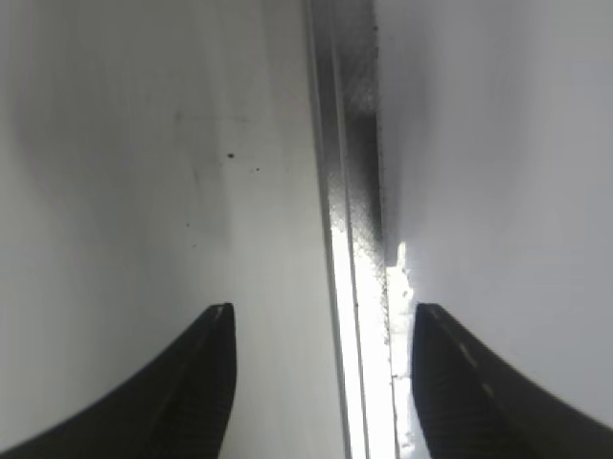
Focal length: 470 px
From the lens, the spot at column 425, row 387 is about 0.106 meters away.
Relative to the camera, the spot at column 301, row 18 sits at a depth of 0.127 meters.
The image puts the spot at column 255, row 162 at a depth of 0.140 meters.
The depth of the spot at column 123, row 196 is 0.144 meters.
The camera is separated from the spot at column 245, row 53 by 0.130 meters.
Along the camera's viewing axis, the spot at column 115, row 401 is 0.077 meters out.
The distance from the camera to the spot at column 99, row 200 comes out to 0.145 meters.
